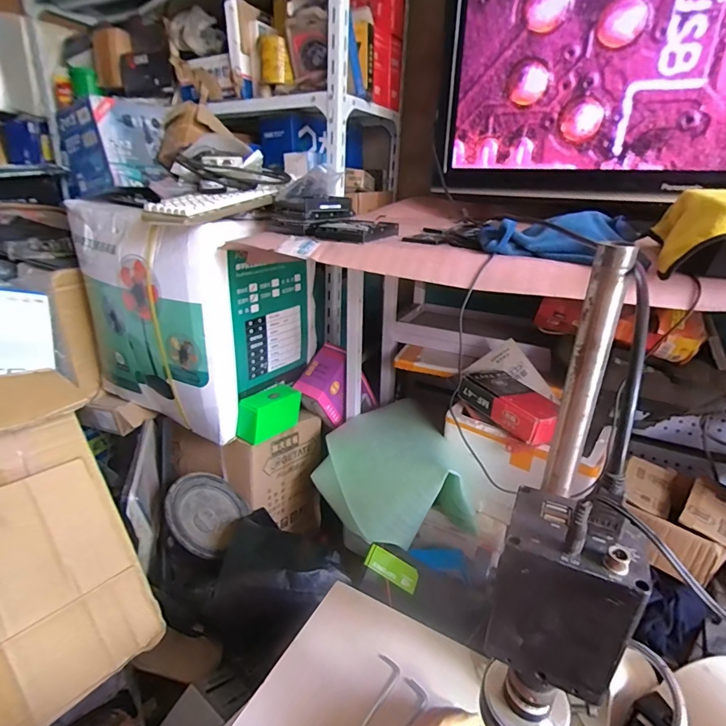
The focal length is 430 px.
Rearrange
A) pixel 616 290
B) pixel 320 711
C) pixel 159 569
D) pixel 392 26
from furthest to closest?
1. pixel 392 26
2. pixel 159 569
3. pixel 320 711
4. pixel 616 290

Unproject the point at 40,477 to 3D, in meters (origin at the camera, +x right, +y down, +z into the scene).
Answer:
(-0.529, 0.188, 0.700)

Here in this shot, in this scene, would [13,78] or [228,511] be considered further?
[13,78]

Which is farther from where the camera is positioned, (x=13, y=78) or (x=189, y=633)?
(x=13, y=78)

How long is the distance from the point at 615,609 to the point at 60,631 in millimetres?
756

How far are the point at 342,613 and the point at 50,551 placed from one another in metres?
0.474

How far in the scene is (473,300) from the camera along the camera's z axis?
4.279ft

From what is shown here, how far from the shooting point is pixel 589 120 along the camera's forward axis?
3.065 ft

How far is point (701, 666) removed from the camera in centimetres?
39.8

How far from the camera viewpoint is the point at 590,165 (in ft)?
3.165

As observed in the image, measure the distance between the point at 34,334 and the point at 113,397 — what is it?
0.273m

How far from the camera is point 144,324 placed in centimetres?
92.6

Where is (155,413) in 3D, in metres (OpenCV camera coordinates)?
(-0.570, 0.139, 1.171)

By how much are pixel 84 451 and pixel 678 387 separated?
1.168 meters

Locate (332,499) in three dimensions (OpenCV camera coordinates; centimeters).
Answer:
(-7.3, 32.1, 100.6)

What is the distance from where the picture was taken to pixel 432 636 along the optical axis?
0.547 m

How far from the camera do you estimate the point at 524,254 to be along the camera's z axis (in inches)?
25.07

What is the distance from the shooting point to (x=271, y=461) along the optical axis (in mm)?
1060

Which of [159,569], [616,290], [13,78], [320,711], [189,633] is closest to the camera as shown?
[616,290]

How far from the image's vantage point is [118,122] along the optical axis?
0.927 meters

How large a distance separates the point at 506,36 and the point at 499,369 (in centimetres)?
75.4

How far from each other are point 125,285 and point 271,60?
0.655 metres
